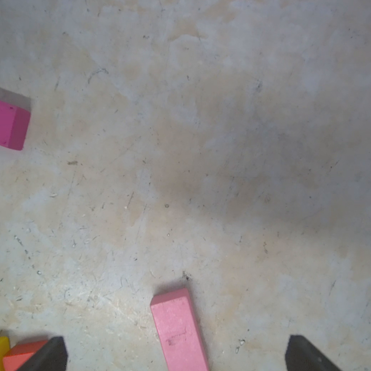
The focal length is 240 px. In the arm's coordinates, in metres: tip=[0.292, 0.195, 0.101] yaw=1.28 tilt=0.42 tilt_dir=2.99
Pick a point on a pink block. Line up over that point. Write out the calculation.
Pink block: at (180, 339)
Where the gripper would land: (187, 266)
Error right in the image ≈ -0.005 m
Error up in the image ≈ -0.045 m
Image right, in the arm's axes = (cos(yaw), sin(yaw)) = (cos(1.28), sin(1.28)) = (0.287, 0.958)
Image up, in the arm's axes = (-sin(yaw), cos(yaw)) = (-0.958, 0.287)
Move = error right × image right + error up × image up = -0.005 × (0.287, 0.958) + (-0.045) × (-0.958, 0.287) = (0.042, -0.018) m
Target = tip + move = (0.292, 0.195) + (0.042, -0.018) = (0.334, 0.177) m
Length of the move = √(0.042² + (-0.018)²) = 0.046 m
Lined up already (within 0.02 m)? 0.046 ≥ 0.02, so no
